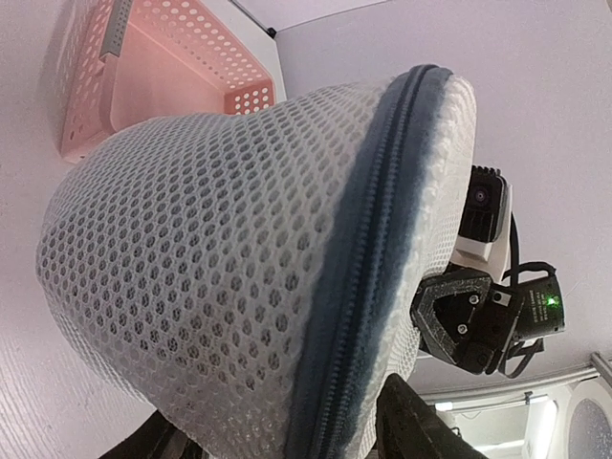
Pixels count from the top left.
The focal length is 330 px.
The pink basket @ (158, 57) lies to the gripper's left.
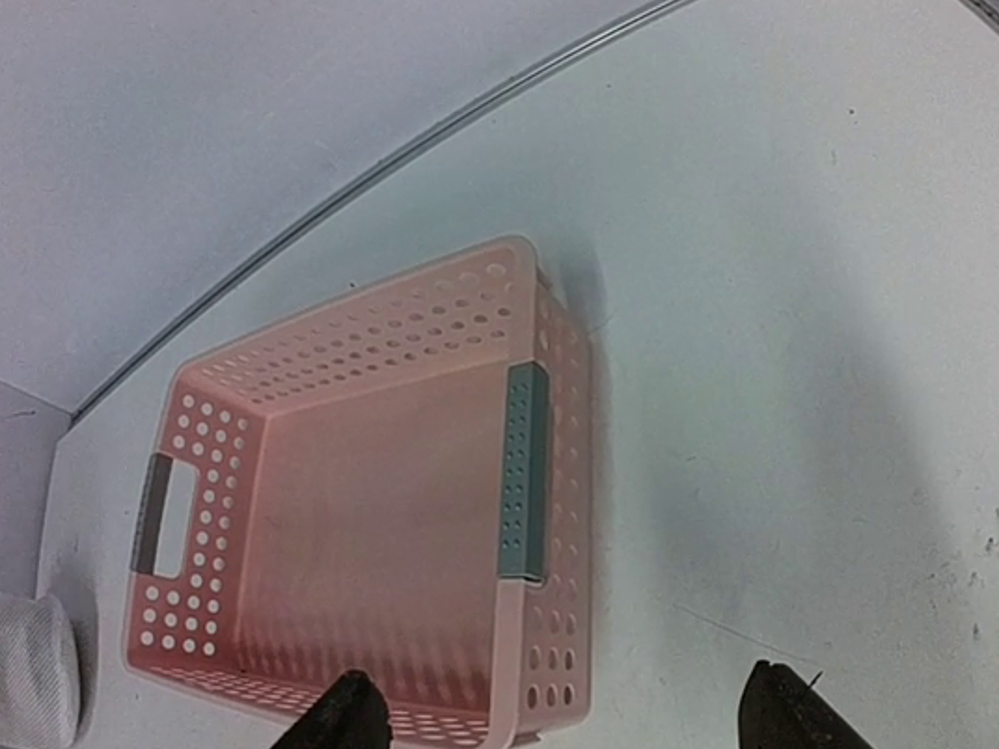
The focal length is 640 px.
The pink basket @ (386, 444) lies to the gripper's left.
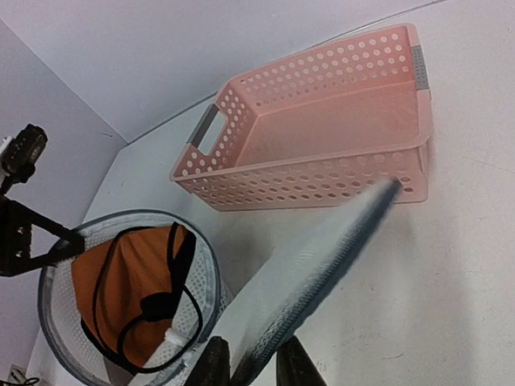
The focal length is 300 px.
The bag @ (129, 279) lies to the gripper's left.
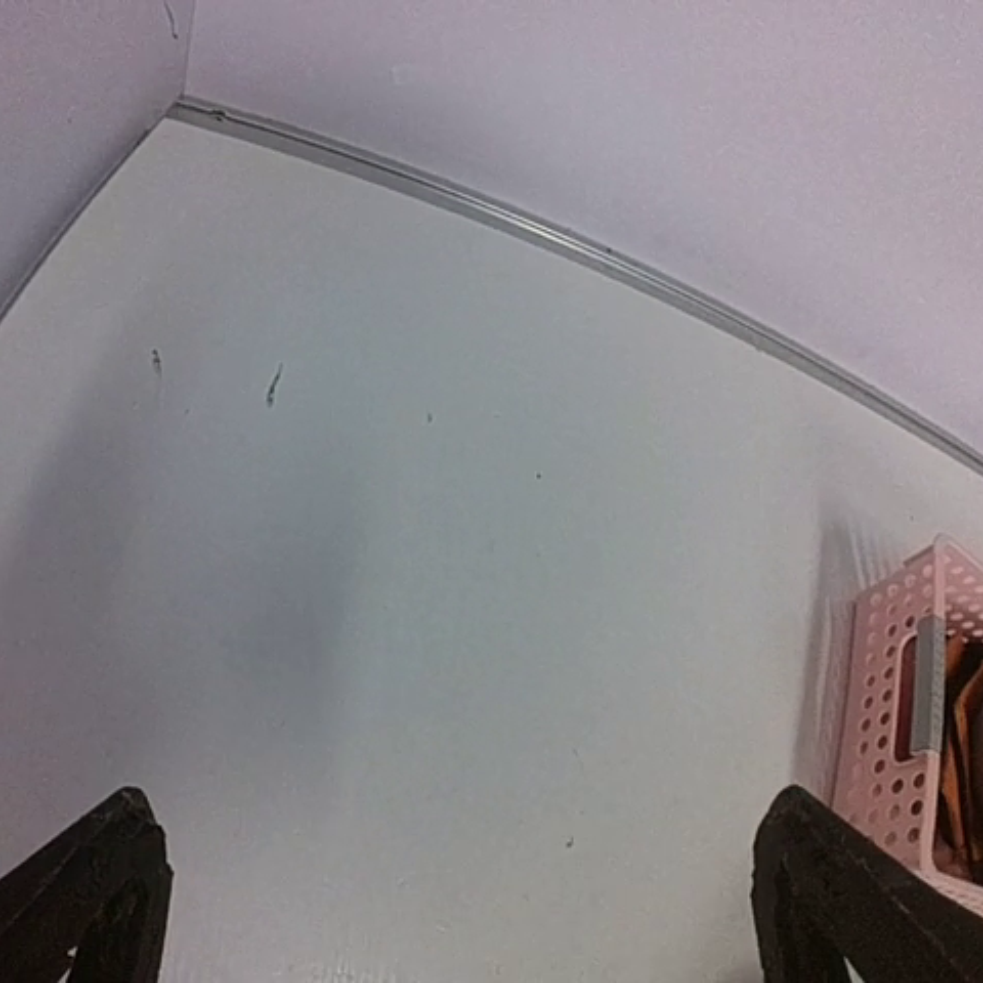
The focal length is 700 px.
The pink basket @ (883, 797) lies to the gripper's right.
